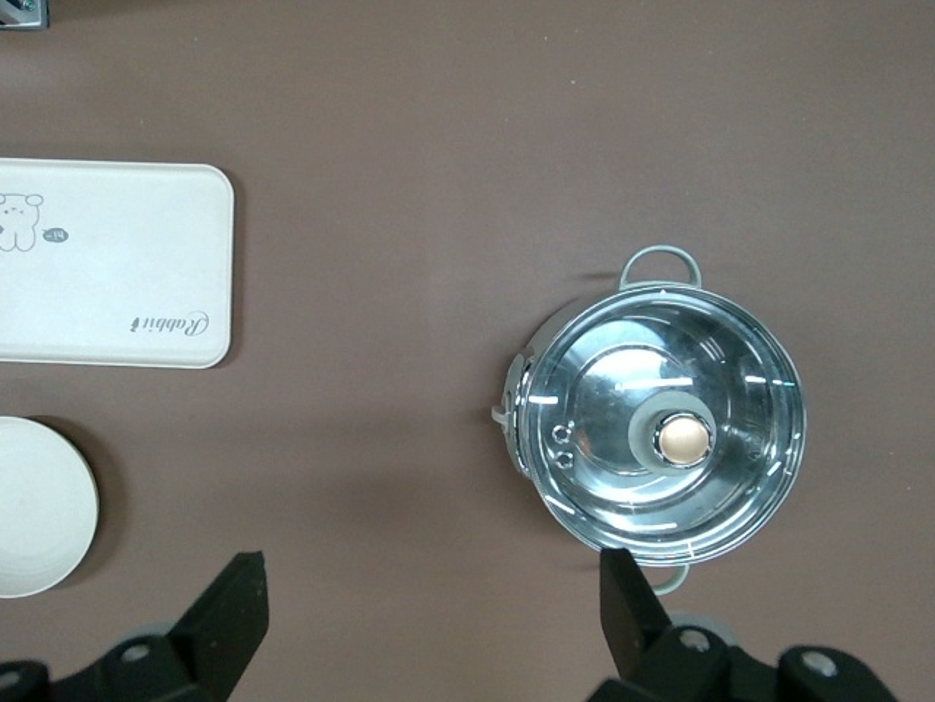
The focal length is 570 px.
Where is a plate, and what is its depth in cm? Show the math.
Location: (47, 481)
Endpoints: (49, 429), (49, 587)
Apparent span = 587 − 429 = 158 px
Physical span ≈ 17.2 cm
Depth = focal length × physical span ÷ apparent span = 570 × 17.2 ÷ 158 = 62.1 cm
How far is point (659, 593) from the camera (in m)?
0.60
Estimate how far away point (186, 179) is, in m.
0.61
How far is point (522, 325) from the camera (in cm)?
61.0
